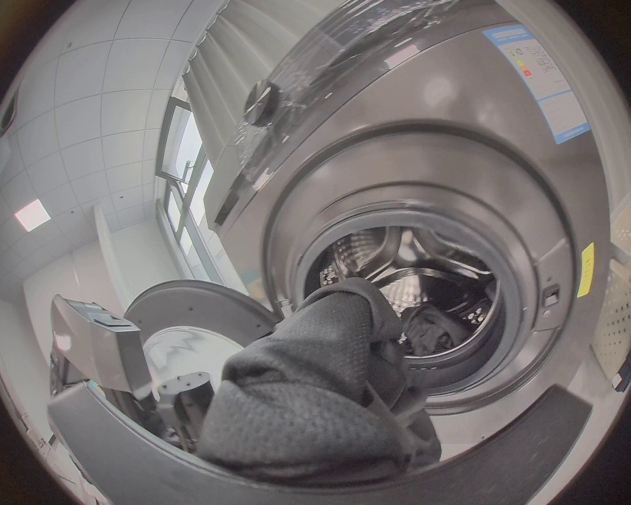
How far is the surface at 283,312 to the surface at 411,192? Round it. About 12 inches apart.
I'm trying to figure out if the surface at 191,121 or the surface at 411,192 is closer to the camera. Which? The surface at 411,192 is the nearer one.
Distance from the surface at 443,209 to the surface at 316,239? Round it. Best guess: 5 inches.
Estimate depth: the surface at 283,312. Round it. Roughly 13 inches from the viewpoint.
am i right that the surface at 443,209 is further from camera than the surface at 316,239 No
